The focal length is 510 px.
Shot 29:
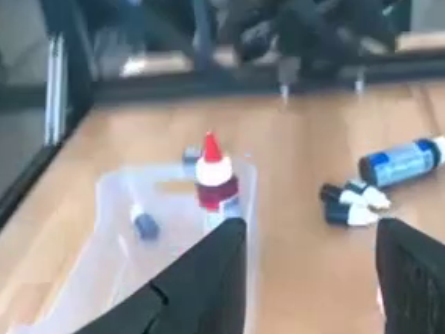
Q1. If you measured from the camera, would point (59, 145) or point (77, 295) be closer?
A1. point (77, 295)

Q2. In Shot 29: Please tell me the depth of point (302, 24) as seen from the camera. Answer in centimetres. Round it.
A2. 44

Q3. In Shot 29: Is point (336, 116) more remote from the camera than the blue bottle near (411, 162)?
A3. yes

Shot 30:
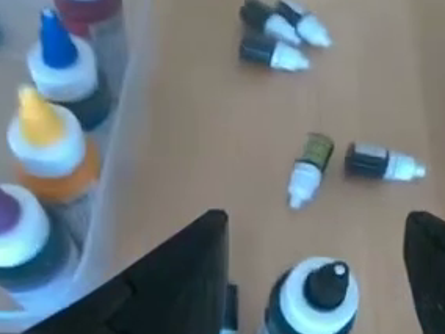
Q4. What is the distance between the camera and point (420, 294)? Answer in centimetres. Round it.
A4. 9

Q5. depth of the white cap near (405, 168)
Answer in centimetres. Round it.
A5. 30

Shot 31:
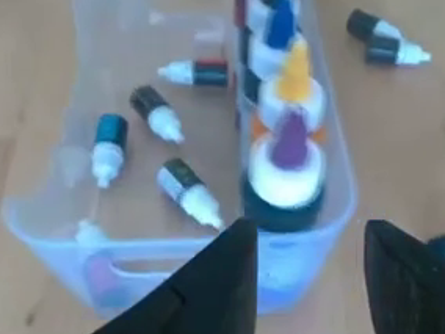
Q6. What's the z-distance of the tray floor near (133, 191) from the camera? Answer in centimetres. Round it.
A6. 31

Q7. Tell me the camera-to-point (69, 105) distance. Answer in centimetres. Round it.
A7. 36

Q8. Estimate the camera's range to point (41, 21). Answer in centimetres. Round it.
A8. 42

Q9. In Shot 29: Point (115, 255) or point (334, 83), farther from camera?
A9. point (334, 83)

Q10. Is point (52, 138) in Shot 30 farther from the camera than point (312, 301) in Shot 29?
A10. no

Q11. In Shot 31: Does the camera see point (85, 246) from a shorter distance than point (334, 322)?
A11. yes

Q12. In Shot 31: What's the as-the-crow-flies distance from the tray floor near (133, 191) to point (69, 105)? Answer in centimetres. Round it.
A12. 9

